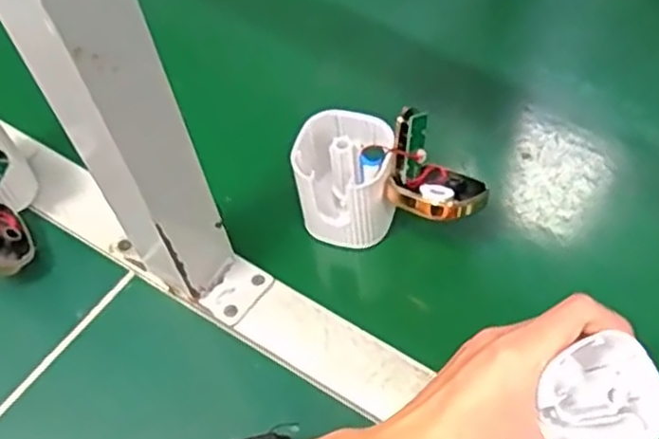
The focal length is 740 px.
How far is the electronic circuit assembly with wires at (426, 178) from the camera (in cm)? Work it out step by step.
Opposite edges: (400, 112), (480, 209)
Real span ≈ 7.2 cm
Span in the image = sqrt((480 - 400)^2 + (209 - 112)^2) = 126 px
Distance = focal length * real span / span in the image = 740 * 7.2 / 126 = 42.3 cm
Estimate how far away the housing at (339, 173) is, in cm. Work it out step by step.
Opposite edges: (342, 110), (342, 248)
Real span ≈ 8.2 cm
Span in the image = 248 - 110 = 138 px
Distance = focal length * real span / span in the image = 740 * 8.2 / 138 = 44.0 cm
